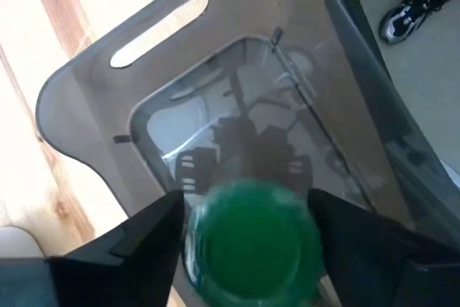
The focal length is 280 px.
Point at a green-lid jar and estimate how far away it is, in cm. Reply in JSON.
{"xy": [254, 230], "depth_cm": 8.3}
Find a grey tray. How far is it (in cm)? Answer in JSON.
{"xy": [83, 85], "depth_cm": 20.1}
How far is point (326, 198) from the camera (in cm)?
9.3
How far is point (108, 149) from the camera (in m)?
0.20
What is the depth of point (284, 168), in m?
0.19
